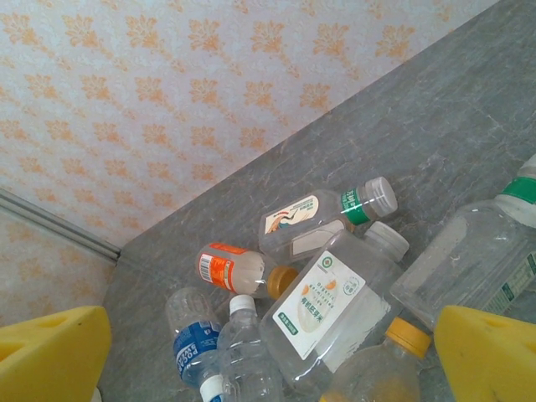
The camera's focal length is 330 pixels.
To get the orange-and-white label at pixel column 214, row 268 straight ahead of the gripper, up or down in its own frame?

Shift down.

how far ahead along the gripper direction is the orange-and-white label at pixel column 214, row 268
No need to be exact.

It's 28 centimetres.

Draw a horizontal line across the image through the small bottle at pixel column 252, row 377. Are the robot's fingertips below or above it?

The robot's fingertips appear above the small bottle at pixel column 252, row 377 in the image.

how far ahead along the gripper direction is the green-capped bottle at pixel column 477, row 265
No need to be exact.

It's 11 centimetres.

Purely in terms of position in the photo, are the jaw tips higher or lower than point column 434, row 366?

In the photo, the jaw tips appear higher than point column 434, row 366.

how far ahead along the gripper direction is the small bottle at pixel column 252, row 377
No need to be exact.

It's 13 centimetres.

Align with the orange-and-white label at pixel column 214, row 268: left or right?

That's left.

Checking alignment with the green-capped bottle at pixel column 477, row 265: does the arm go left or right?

right

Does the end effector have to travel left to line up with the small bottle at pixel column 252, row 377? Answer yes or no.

yes

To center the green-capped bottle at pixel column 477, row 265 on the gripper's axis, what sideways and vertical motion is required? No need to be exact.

Move 14 centimetres right and 7 centimetres down.

